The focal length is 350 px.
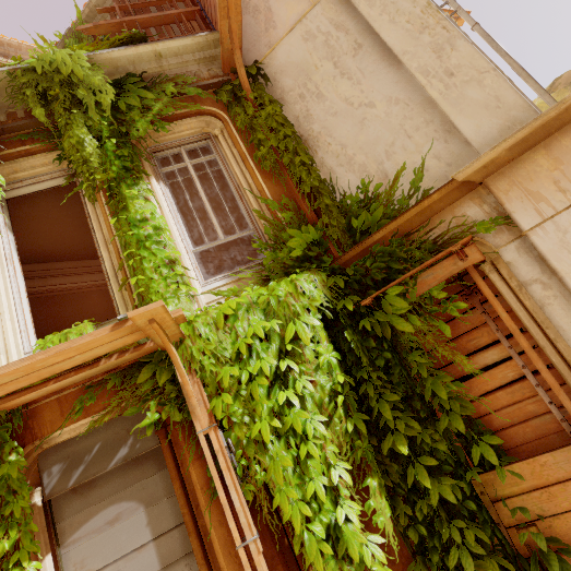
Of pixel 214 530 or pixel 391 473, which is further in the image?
pixel 391 473

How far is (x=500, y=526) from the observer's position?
11.9 feet

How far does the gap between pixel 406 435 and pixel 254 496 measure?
1.77 meters

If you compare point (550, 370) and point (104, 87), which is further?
point (104, 87)

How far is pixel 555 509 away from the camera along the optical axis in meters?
3.44

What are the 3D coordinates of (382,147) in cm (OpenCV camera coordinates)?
(135, -191, 474)

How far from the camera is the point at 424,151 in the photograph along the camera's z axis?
176 inches

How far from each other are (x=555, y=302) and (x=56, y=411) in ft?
17.7

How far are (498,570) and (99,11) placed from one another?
985 centimetres

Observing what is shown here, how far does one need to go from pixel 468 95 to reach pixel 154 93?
4.71 metres

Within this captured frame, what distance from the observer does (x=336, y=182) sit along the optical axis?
503 cm

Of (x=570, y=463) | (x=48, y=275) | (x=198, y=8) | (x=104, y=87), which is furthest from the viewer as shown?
(x=48, y=275)

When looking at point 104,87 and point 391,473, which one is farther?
point 104,87

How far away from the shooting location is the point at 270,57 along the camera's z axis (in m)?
5.83

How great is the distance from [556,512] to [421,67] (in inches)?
205

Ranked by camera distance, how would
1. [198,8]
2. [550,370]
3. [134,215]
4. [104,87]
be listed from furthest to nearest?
[198,8] → [104,87] → [134,215] → [550,370]

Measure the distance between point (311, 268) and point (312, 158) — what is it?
1799 millimetres

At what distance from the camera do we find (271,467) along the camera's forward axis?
11.8 ft

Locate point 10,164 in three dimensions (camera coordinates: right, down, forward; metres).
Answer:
(-4.05, -1.80, 5.18)

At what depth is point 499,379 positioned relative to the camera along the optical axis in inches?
154

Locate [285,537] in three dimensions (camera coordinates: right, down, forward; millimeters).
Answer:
(7, 2619, 3740)

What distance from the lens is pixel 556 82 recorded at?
18809mm

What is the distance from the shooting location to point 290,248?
4.84 metres
